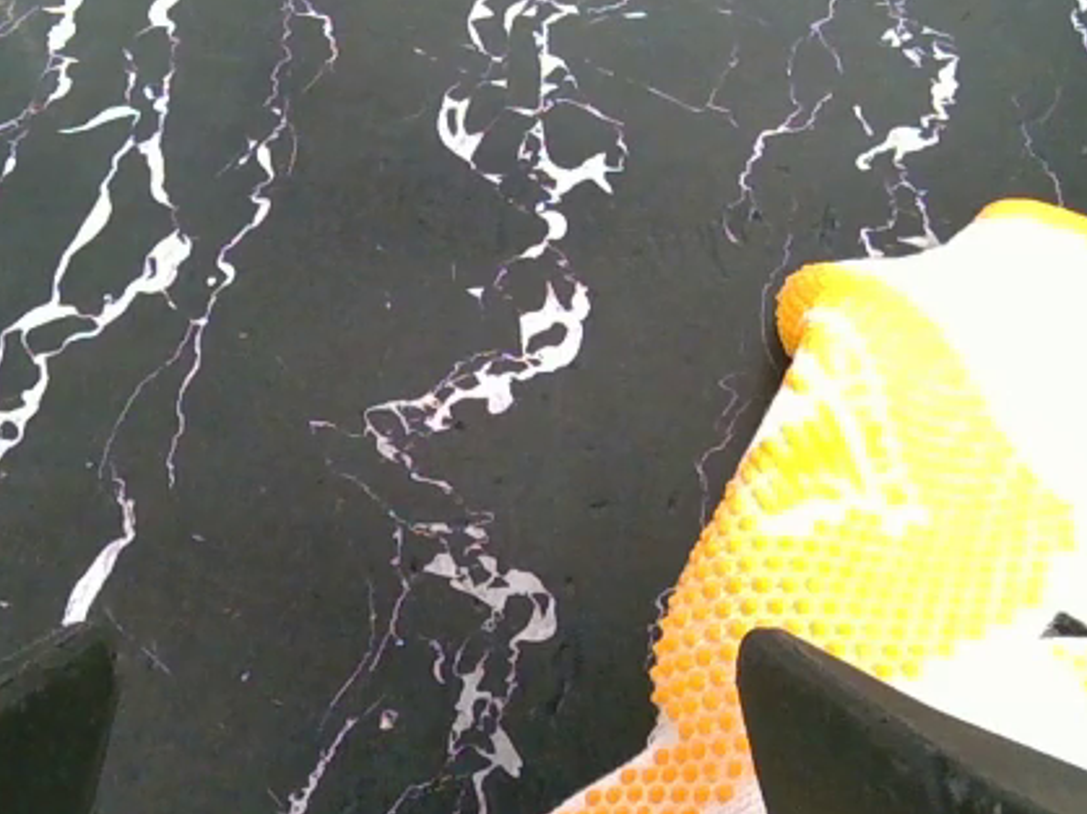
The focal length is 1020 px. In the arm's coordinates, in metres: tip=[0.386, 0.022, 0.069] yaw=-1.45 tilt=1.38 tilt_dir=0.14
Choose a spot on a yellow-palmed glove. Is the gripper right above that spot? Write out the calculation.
Yellow-palmed glove: pixel (945, 518)
Spot straight below the gripper: (457, 766)
Gap right in the picture ≈ 0.089 m
Gap up in the picture ≈ 0.031 m
Picture right, in the arm's axes = (cos(yaw), sin(yaw)) = (cos(-1.45), sin(-1.45)) = (0.121, -0.993)
Picture up, in the arm's axes = (-sin(yaw), cos(yaw)) = (0.993, 0.121)
Move = gap right × picture right + gap up × picture up = 0.089 × (0.121, -0.993) + 0.031 × (0.993, 0.121) = (0.042, -0.085) m
New position = tip + move = (0.386, 0.022) + (0.042, -0.085) = (0.428, -0.063) m
Length of the move = √(0.042² + (-0.085)²) = 0.095 m
Lined up (within 0.02 m)? 0.095 ≥ 0.02, so no
